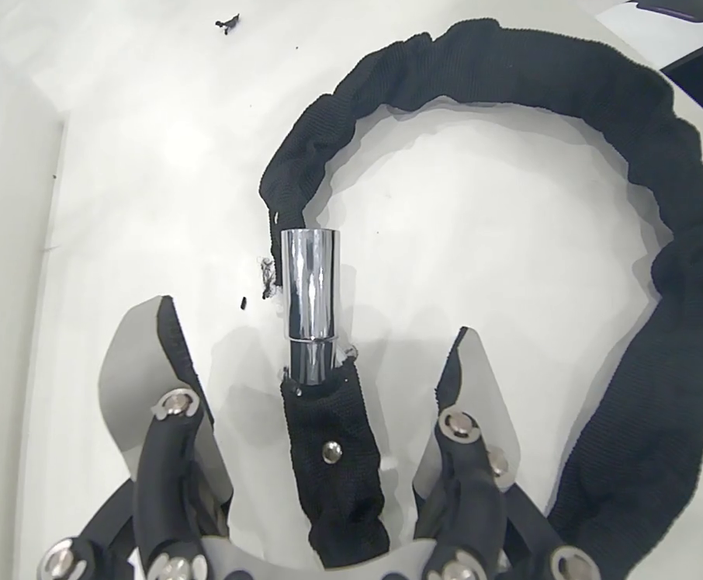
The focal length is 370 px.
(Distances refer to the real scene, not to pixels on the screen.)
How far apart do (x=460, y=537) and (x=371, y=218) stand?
0.416 feet

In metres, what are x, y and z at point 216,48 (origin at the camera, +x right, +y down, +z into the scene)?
(-0.078, -0.140, 0.219)

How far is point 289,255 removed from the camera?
12.0 cm

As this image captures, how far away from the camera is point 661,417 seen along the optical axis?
11.3 centimetres

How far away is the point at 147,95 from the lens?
212 millimetres

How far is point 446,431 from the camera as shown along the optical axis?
0.290 feet

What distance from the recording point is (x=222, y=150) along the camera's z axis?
19.0cm

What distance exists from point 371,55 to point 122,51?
17.0 centimetres

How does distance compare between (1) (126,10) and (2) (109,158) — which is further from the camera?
(1) (126,10)

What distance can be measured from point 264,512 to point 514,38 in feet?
0.674

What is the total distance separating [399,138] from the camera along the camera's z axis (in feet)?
0.594

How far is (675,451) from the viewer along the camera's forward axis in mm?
108

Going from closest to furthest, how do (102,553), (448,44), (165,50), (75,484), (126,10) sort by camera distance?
1. (102,553)
2. (75,484)
3. (448,44)
4. (165,50)
5. (126,10)

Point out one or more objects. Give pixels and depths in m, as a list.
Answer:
- lock [683,168]: 0.135 m

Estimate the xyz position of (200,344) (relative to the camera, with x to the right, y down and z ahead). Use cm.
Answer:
(-6.4, 2.3, 15.1)

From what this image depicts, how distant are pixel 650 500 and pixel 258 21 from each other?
286mm

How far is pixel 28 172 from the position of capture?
7.02 inches

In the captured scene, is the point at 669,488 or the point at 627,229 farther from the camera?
the point at 627,229
